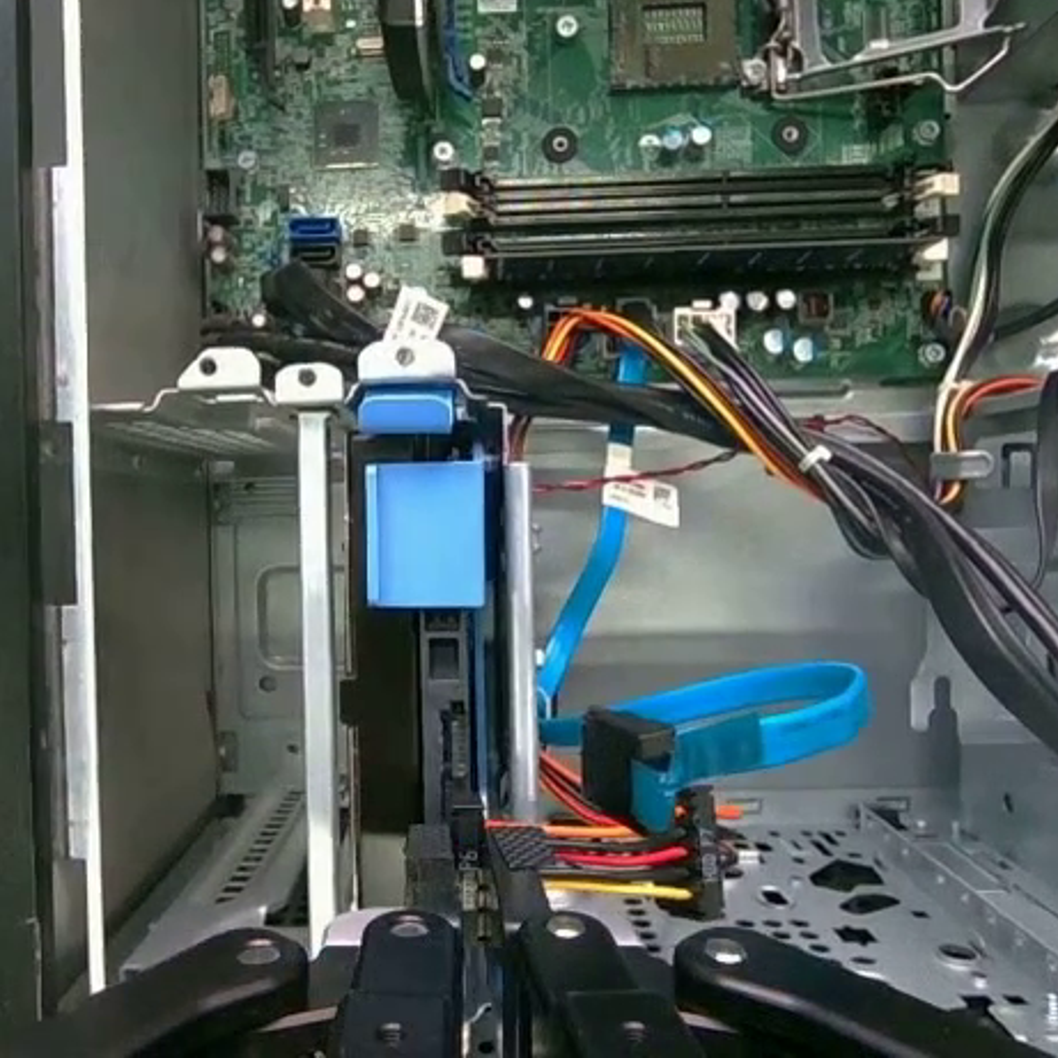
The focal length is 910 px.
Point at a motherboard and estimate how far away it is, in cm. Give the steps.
Position in the image: (522, 138)
Edge pixels: (209, 169), (948, 169)
Span in the image = 948 - 209 = 739 px
Real span ≈ 23.8 cm
Depth = focal length × real span / span in the image = 910 × 23.8 / 739 = 29.3 cm
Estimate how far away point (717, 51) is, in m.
0.296
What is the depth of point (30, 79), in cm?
15.5
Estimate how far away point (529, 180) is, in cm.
29.5
